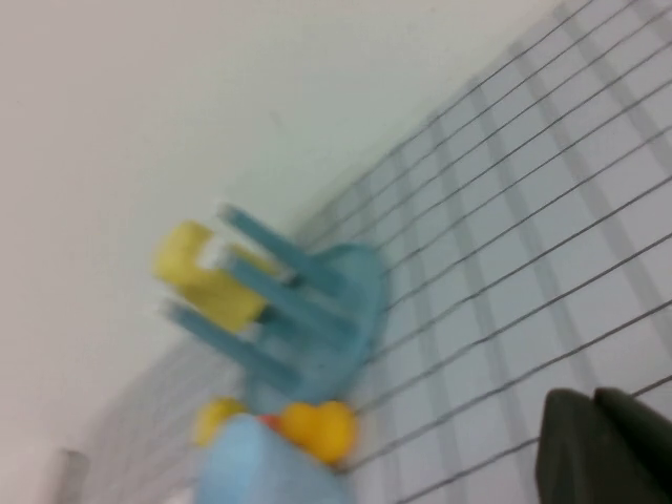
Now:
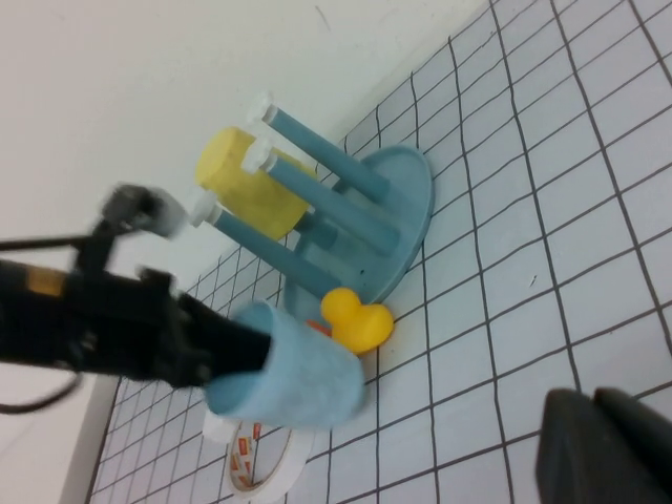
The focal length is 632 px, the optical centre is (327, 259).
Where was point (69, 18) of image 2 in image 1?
[35, 117]
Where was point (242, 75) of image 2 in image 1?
[202, 172]
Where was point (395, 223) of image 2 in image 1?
[349, 316]
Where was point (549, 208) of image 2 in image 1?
[492, 307]
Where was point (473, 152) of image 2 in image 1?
[422, 251]
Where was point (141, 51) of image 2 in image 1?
[104, 149]
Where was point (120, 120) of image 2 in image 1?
[79, 213]
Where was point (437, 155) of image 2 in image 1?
[388, 253]
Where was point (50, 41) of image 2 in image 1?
[15, 138]
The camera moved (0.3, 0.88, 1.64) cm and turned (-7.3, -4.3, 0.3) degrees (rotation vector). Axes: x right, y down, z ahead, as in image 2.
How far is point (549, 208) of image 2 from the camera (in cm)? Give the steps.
In image 1: (492, 307)
Lens distortion: small
Without the rotation = (492, 307) rotated by (7.3, 4.3, -0.3) degrees = (544, 225)
Shift in y = 225 - 208 = 17 px
Pixels from centre = 225 - 259 = -34 px
Depth = (focal length × move down - pixels from centre × move ahead) / shift = (632 × 0.88 - (-34) × 1.64) / 17 = (556.16 - (-55.76)) / 17 = 611.92 / 17 = 36.0 cm
